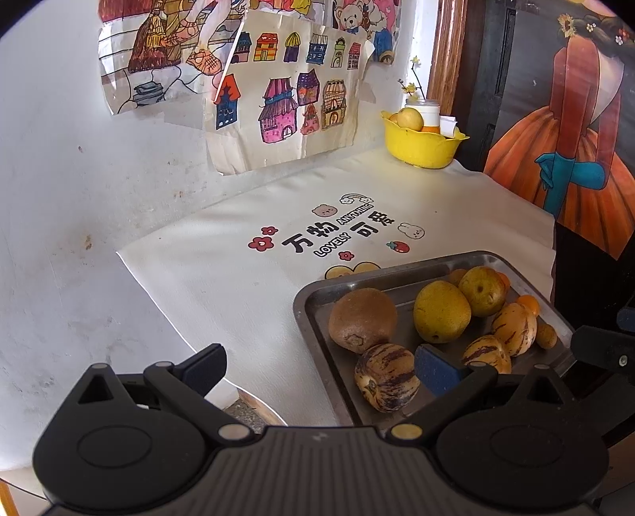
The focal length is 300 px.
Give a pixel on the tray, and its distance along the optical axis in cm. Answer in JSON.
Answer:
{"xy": [317, 293], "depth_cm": 29.0}

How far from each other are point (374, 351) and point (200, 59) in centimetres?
39.6

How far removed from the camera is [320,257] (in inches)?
14.02

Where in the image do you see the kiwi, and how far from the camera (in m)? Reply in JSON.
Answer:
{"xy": [361, 320], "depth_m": 0.231}

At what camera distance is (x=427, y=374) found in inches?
4.65

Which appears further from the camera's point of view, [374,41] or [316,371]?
[374,41]

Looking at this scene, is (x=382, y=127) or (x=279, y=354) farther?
(x=382, y=127)

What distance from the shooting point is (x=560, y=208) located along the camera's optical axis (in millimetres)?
706

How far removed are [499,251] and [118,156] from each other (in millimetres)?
556

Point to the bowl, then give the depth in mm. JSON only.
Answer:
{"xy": [420, 144], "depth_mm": 567}

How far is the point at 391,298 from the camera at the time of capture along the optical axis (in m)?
0.307

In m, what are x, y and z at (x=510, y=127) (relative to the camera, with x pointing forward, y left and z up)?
(0.701, -0.601, 0.470)

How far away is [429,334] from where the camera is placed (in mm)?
243

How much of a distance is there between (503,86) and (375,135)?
1.607ft

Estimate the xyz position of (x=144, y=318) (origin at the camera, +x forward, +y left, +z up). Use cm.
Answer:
(42.0, 29.0, -7.1)

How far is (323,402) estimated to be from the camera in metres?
0.217

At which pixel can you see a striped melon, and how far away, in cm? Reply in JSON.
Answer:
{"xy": [387, 376], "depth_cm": 19.1}

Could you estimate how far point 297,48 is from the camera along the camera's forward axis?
0.371 m

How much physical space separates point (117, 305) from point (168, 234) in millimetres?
144

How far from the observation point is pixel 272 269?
33.2cm

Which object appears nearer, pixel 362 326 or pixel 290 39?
pixel 362 326
